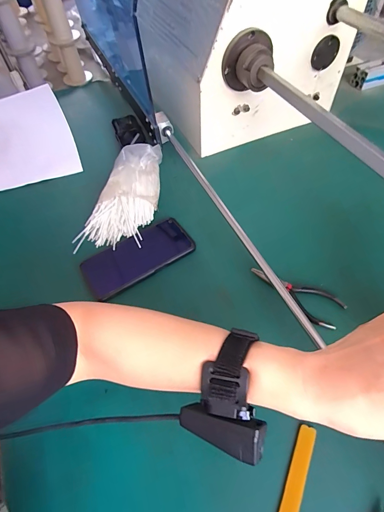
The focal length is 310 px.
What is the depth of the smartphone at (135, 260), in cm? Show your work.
Edge pixels: (86, 286), (185, 231)
Real span across the view ≈ 17.0 cm
Span in the image = √((185 − 86)² + (286 − 231)²) = 113 px
Distance from the camera = focal length × real span ÷ span in the image = 310 × 17.0 ÷ 113 = 46.6 cm
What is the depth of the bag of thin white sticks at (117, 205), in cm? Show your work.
Edge pixels: (158, 144), (74, 253)
Real span across the view ≈ 23.3 cm
Span in the image = √((158 − 74)² + (253 − 144)²) = 138 px
Distance from the camera = focal length × real span ÷ span in the image = 310 × 23.3 ÷ 138 = 52.3 cm
